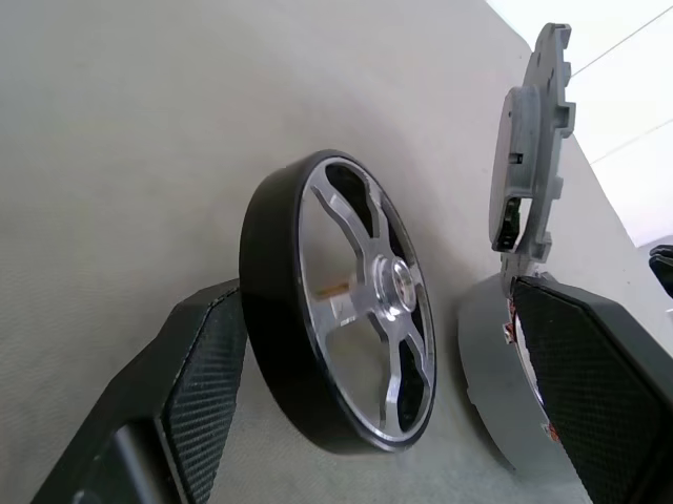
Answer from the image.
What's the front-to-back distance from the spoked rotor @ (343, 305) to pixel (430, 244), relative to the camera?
109 millimetres.
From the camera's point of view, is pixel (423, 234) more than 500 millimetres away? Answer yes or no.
No.
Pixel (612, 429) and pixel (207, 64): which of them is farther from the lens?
Pixel (207, 64).
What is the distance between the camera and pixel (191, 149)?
133 millimetres.
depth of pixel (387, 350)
114 millimetres.
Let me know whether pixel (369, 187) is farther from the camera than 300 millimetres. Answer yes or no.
No.
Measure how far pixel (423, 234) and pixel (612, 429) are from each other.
149 millimetres.
